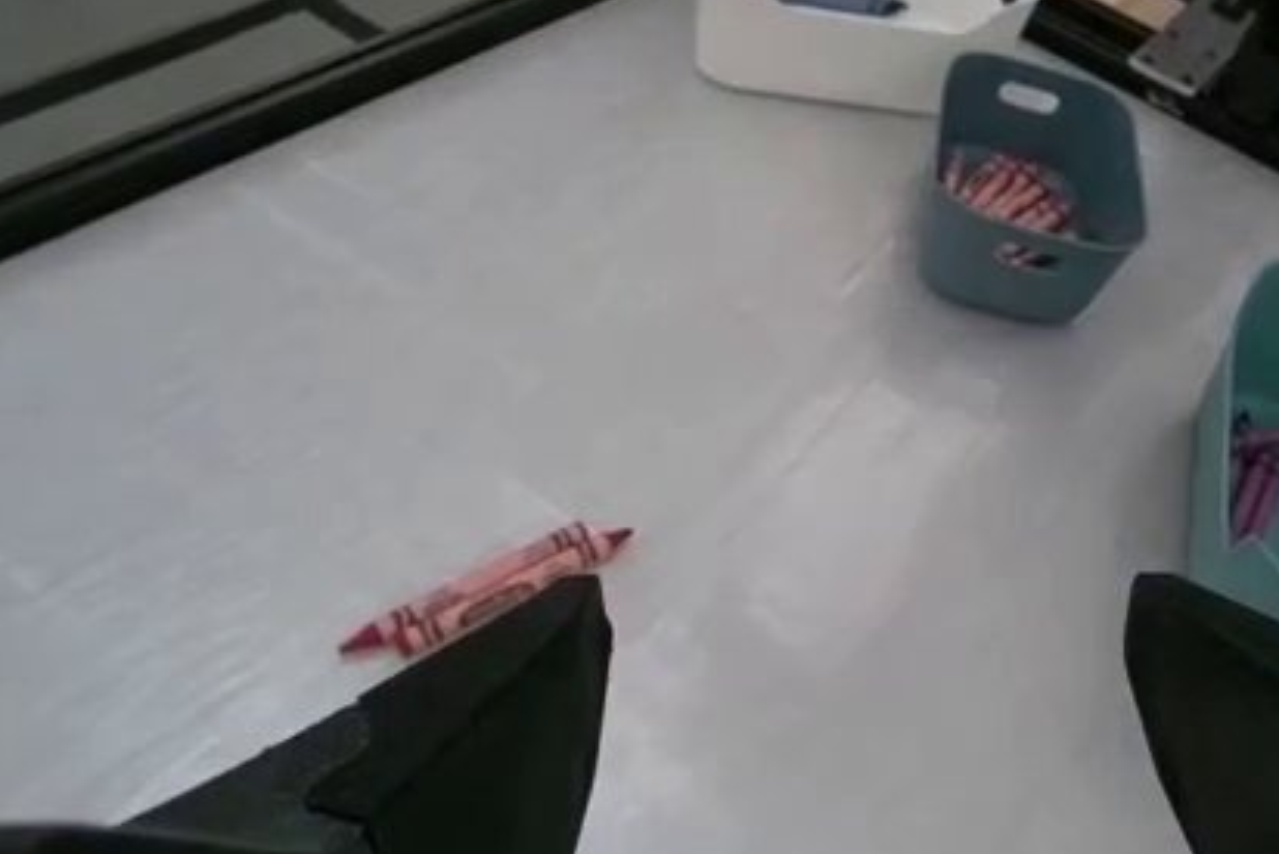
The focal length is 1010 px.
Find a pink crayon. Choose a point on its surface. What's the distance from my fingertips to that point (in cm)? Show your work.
Where the fingertips would meet: pixel (869, 625), depth ≈ 11.0 cm
Pink crayon: pixel (569, 551), depth ≈ 37.7 cm
Ahead = object depth − fingertip depth = 37.7 − 11.0 = 26.7 cm
Right of the fingertips ≈ -8.8 cm
Down from the fingertips ≈ 1.9 cm
Straight-line distance = √(ahead² + right² + down²) = √(26.7² + (-8.8)² + 1.9²) = 28.2 cm
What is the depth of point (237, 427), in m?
0.389
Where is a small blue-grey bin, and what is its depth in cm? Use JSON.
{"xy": [1025, 113], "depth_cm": 60.1}
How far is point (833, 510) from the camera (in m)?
0.422
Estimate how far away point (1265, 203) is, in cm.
64.9
